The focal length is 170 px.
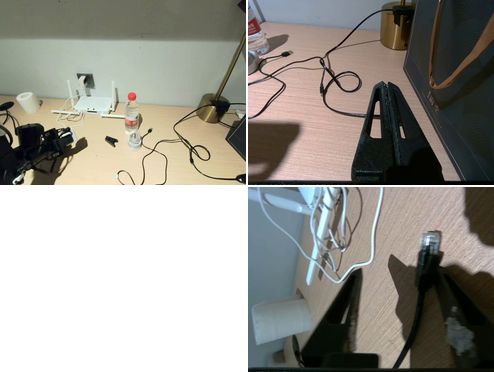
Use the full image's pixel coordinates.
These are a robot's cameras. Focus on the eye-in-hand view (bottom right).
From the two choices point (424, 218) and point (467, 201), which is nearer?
point (467, 201)

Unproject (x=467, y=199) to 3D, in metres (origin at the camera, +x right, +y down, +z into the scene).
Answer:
(0.064, -0.052, 0.104)

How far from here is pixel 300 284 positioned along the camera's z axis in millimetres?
468

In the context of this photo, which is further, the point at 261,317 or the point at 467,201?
the point at 261,317

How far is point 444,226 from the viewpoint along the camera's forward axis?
0.390ft

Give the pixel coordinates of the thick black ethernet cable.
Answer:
(419, 304)

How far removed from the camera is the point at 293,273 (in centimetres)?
48.3

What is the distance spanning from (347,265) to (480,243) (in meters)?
0.180

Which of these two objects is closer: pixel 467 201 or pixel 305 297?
pixel 467 201

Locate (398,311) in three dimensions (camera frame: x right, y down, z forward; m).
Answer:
(0.029, 0.033, 0.171)

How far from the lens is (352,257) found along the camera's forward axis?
0.232 metres

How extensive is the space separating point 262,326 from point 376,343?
0.300 meters

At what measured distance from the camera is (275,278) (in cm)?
46.4

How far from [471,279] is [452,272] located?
0.58 inches

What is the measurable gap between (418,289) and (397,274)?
3.4cm

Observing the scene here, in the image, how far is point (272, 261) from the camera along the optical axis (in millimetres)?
424

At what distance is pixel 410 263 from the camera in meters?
0.149

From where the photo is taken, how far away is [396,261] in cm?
16.4
